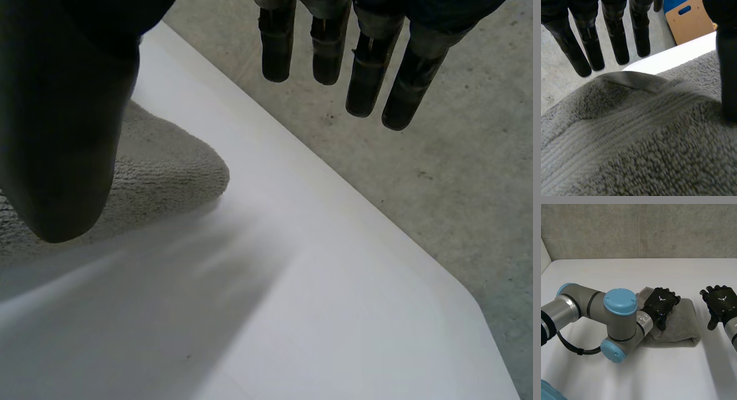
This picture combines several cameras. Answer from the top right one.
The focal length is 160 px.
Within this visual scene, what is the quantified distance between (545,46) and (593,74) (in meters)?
0.203

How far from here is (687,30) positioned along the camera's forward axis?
1111 millimetres

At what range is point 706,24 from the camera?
1039mm

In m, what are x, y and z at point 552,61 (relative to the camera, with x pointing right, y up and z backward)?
(-0.317, 0.135, -0.585)

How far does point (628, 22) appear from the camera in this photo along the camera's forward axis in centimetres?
90.3

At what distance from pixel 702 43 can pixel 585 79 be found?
464 millimetres

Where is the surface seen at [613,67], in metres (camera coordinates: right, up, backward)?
(-0.127, 0.148, -0.786)

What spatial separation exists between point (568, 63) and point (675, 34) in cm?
82.7

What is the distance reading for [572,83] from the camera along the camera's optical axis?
2.067 feet

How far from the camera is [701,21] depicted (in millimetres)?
1044

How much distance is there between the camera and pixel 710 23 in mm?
1026

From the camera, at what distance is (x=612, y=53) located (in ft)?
2.598

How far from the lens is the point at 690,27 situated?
1092mm

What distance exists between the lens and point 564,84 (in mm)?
607

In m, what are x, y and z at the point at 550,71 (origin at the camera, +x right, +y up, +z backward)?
(-0.318, 0.096, -0.576)

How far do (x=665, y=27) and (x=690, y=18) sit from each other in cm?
18.5

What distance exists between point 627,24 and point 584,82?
0.448 m

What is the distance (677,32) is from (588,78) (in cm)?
78.5
